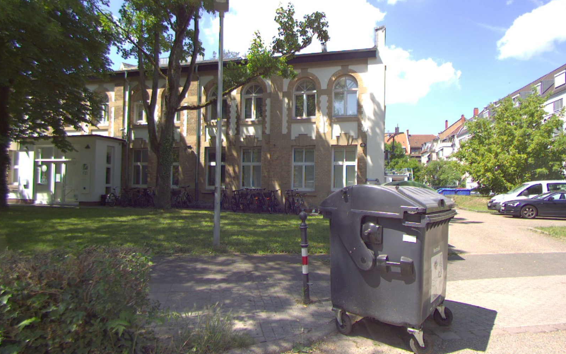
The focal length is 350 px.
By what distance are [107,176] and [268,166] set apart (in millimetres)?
9602

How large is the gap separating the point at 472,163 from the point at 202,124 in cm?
2044

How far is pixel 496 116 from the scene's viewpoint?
28.3 m

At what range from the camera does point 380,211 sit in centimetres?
305

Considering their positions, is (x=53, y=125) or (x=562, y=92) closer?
(x=53, y=125)

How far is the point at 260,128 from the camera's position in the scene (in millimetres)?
18573

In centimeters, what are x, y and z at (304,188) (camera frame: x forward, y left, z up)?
(1783, -109, -58)

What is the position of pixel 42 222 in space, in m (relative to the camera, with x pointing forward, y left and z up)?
(9.29, 6.46, -1.16)

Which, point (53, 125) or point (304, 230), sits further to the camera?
point (53, 125)

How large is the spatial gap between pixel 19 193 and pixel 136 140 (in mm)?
7427

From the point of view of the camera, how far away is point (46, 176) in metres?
22.0

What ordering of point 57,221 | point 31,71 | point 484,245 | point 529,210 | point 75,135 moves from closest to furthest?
point 484,245
point 57,221
point 31,71
point 529,210
point 75,135

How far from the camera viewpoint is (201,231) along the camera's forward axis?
318 inches

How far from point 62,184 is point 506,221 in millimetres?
21963

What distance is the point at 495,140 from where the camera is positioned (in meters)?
30.7

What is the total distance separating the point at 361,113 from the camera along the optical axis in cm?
1722

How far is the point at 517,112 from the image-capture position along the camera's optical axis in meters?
27.3

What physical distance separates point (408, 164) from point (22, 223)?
79.5 m

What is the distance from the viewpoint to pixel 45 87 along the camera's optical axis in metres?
13.0

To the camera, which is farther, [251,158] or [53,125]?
[251,158]

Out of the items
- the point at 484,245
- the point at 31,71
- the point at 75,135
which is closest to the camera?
the point at 484,245

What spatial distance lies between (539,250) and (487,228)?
3.61 metres

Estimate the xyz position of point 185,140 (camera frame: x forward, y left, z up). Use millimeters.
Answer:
(19674, 5532, 1971)
